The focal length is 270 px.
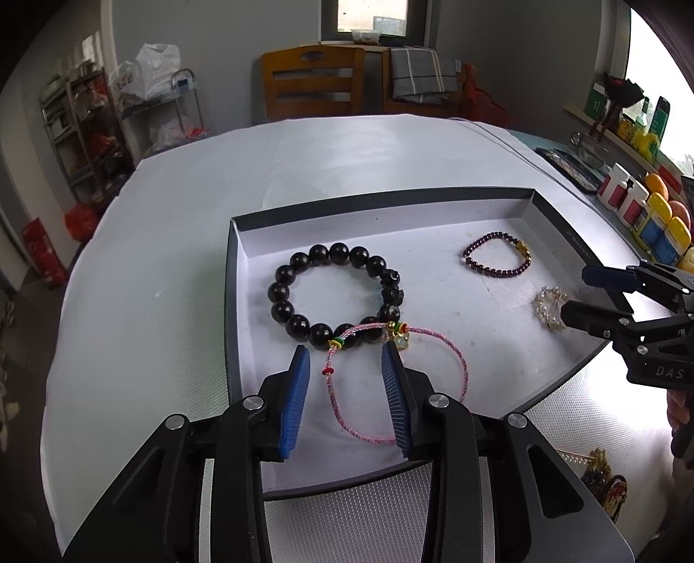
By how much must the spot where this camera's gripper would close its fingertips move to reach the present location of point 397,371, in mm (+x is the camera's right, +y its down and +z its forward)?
(19, -3, -36)

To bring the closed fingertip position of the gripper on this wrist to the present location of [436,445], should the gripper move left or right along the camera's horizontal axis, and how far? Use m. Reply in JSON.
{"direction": "right", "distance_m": 0.026}

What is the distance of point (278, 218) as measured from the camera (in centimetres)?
18.2

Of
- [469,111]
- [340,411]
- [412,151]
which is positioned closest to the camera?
[340,411]

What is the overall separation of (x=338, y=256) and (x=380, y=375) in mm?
89

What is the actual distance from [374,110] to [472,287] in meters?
1.098

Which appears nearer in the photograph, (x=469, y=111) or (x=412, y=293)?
(x=412, y=293)

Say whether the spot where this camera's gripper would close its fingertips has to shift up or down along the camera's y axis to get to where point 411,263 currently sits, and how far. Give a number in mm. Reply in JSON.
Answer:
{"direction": "up", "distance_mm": 52}

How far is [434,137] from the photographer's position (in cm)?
38.5

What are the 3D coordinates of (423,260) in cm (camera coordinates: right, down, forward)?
(6.0, -2.1, 20.2)

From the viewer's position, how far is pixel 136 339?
0.154 metres

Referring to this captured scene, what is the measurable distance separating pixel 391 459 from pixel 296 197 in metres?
0.240

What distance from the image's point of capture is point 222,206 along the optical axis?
249mm

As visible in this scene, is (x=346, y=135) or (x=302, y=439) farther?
(x=346, y=135)

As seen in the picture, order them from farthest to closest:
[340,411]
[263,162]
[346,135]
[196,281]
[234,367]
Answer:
[346,135] → [263,162] → [196,281] → [340,411] → [234,367]

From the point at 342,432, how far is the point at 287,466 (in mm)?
35

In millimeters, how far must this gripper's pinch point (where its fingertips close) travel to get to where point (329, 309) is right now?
49

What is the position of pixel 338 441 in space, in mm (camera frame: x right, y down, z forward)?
(-5, 81, 123)

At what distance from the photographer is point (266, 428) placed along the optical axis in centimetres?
7.1

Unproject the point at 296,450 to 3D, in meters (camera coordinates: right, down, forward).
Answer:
(-0.026, 0.086, 0.119)

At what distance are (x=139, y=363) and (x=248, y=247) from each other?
0.123 metres

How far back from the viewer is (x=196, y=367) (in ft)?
0.481

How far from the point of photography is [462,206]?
0.219 metres

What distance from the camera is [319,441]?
0.123 m

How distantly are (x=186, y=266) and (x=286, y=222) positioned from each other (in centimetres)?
9.9

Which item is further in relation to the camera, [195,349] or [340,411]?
[195,349]

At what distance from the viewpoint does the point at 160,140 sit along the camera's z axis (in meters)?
0.696
